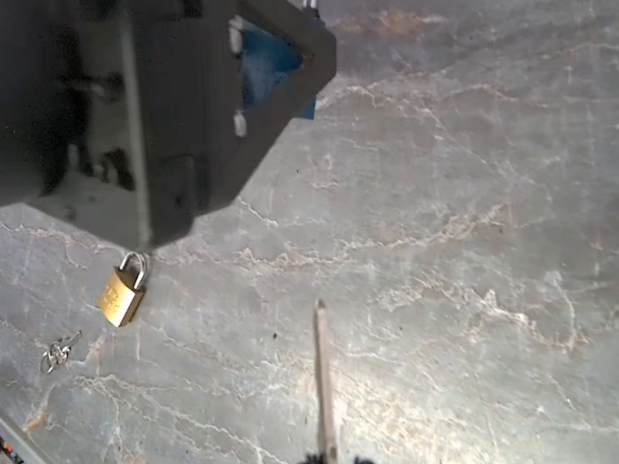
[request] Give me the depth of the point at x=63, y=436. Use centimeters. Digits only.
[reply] 36
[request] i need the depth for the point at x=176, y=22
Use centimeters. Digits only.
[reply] 11
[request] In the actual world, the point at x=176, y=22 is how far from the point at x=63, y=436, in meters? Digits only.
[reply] 0.33
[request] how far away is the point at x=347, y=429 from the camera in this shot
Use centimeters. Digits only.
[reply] 24
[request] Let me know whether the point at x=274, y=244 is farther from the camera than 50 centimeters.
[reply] no
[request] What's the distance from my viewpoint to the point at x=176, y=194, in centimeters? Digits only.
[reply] 11
